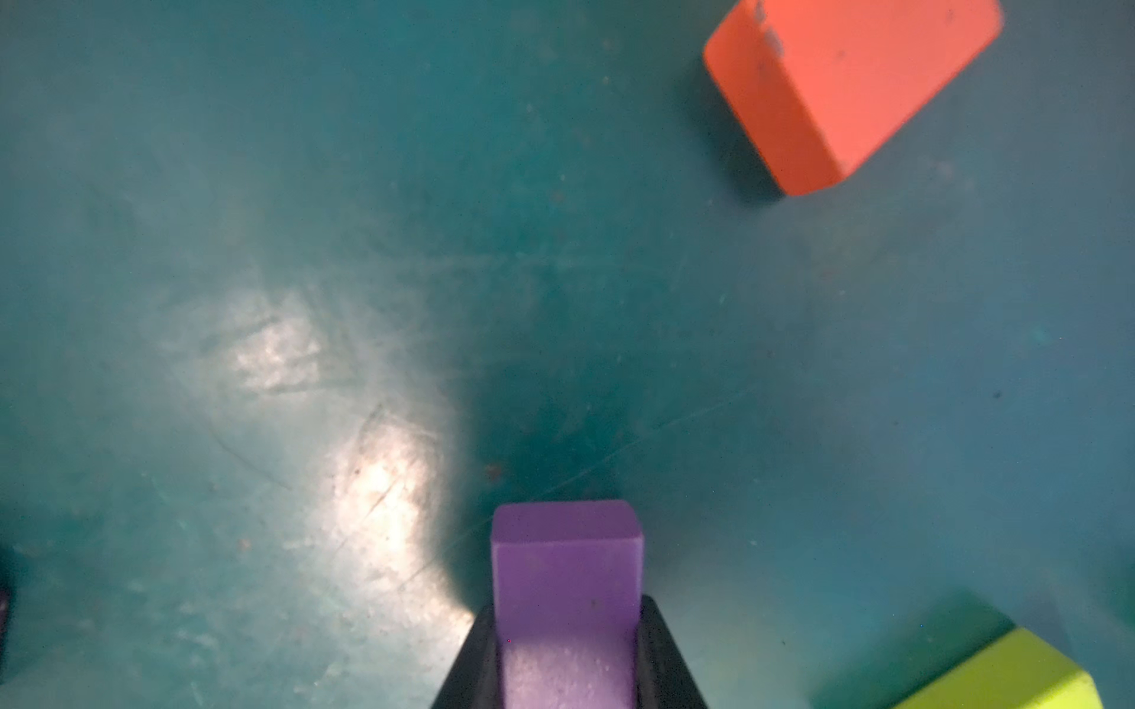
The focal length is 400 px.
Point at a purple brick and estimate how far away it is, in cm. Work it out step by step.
Position in the image: (565, 547)
Opposite edges: (494, 604), (639, 604)
Span in pixels = 639 − 494 = 145 px
Actual span ≈ 2.9 cm
Depth = focal length × actual span ÷ span in pixels = 400 × 2.9 ÷ 145 = 8.0 cm
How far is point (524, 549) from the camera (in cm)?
7.5
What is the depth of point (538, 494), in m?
0.088
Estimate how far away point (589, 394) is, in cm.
8.3
